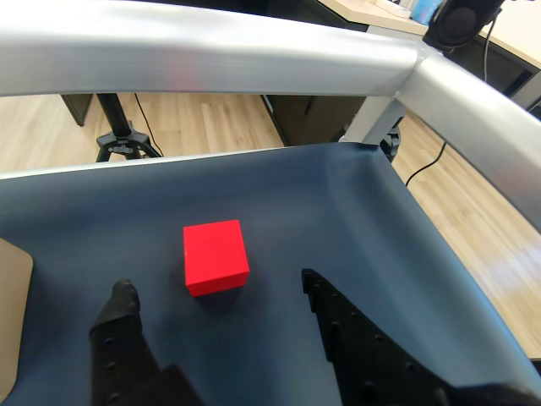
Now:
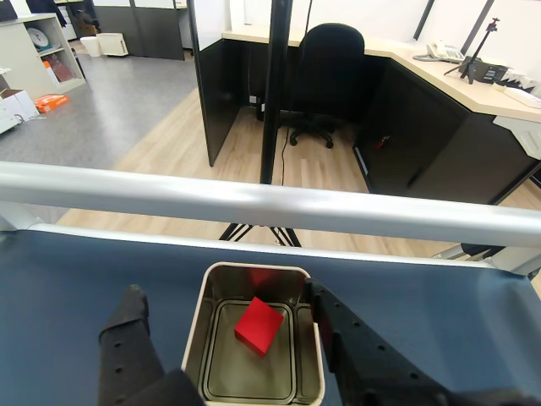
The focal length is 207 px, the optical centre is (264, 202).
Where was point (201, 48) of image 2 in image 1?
out of view
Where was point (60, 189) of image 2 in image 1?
out of view
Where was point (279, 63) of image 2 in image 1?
out of view
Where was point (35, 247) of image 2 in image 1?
out of view
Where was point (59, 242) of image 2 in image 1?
out of view
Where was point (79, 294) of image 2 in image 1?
out of view
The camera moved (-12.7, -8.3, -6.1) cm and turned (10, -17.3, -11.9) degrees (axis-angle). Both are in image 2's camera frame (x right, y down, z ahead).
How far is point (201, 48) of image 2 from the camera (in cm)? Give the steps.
In image 1: out of view, so can't triangulate
Depth ~ 92.2 cm
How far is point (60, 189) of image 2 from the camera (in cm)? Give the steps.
In image 1: out of view, so can't triangulate
Depth ~ 20.9 cm
